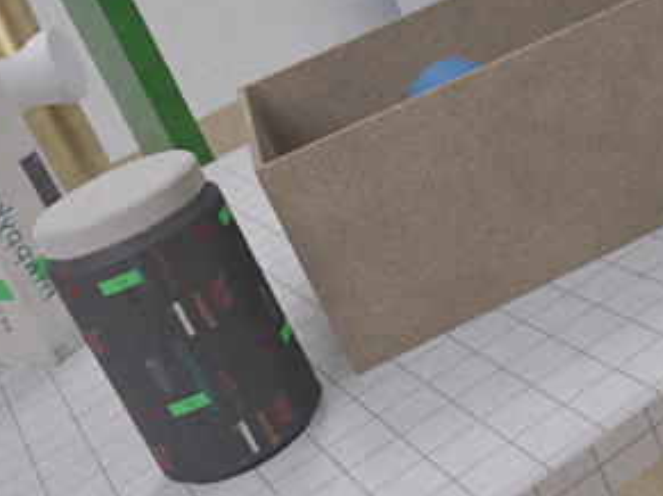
Need depth of the spot at pixel (342, 328) from the camera.
Answer: 65.0 cm
I'd like the distance from the camera to the jar at (181, 317).
Answer: 58.7 cm
distance camera the spot at pixel (71, 139)
Answer: 96.0 cm
If I'm looking through this camera, how far away is the spot at pixel (447, 249)?
Answer: 64.3 cm
Along the viewing direction, how far away is the spot at pixel (185, 406)?
Answer: 60.2 cm
Can you tell how far the spot at pixel (586, 258) is from the camera?
Answer: 65.3 cm
distance from camera to the spot at pixel (192, 212)?
Answer: 58.8 cm
In this picture, how far from the camera is the spot at pixel (149, 403)?
Answer: 60.8 cm
